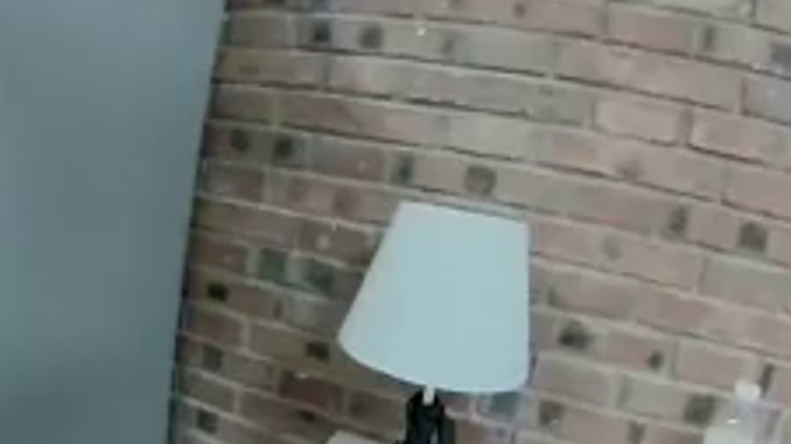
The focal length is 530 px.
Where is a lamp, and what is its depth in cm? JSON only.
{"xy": [439, 312], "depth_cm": 51.6}
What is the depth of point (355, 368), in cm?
76.8
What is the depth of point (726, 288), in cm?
60.2
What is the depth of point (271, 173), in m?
0.776
